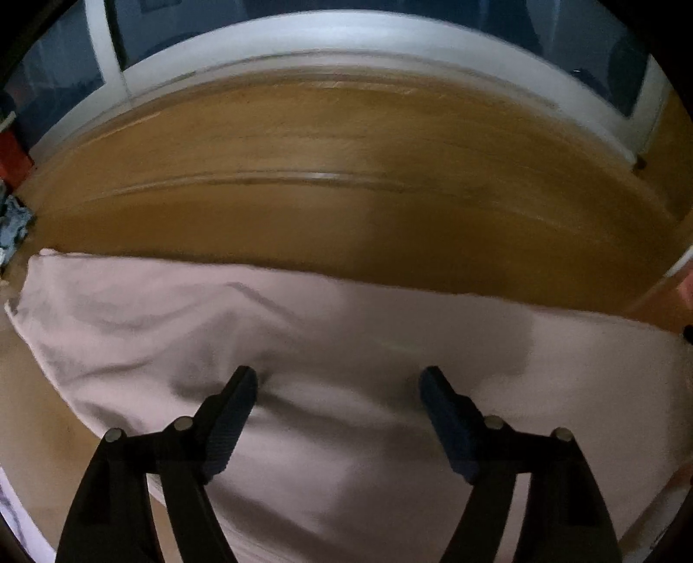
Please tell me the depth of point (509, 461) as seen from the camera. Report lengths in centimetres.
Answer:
5.6 centimetres
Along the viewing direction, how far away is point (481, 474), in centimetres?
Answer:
5.3 centimetres
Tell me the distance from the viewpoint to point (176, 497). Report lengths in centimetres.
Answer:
4.2 centimetres
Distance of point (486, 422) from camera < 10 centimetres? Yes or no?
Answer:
yes
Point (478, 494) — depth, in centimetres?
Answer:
4.7 centimetres
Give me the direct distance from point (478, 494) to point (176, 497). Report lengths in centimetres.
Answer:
7.5 centimetres
